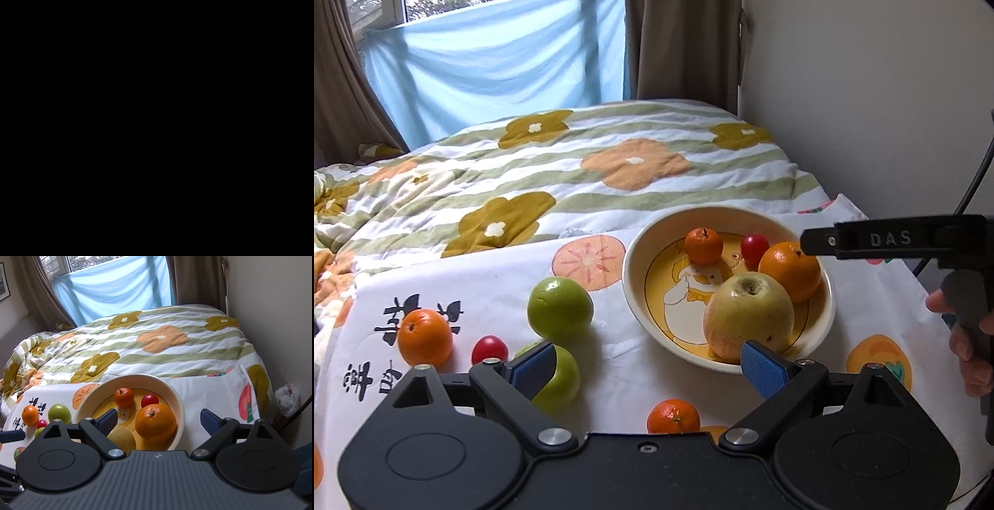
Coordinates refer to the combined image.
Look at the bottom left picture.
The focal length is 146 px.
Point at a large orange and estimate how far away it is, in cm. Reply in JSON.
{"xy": [156, 422], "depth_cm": 19.0}
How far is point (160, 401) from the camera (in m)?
0.267
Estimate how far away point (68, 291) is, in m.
1.226
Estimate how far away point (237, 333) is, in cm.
65.8
